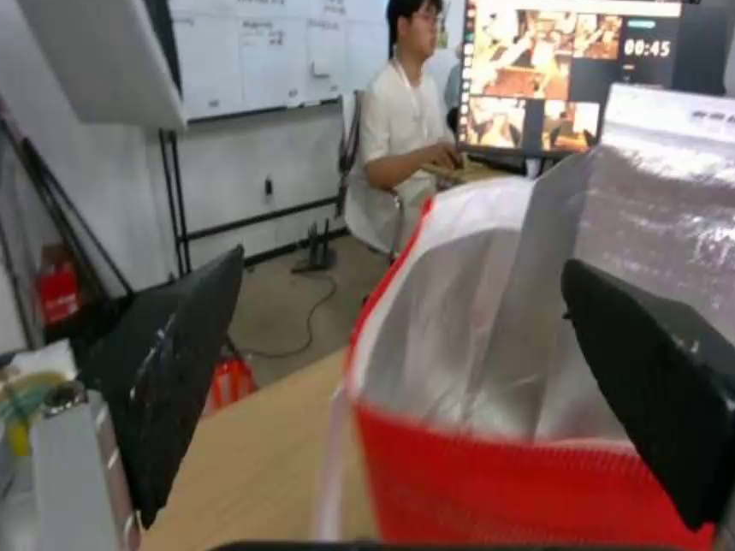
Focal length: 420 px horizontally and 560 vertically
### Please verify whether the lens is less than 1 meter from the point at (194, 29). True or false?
False

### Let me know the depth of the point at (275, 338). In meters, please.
2.322 meters

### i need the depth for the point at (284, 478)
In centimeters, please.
48.5 centimeters

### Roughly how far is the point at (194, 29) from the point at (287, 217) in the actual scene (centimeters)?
113.3 centimeters

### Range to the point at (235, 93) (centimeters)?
246.3 centimeters

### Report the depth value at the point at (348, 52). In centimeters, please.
288.1 centimeters

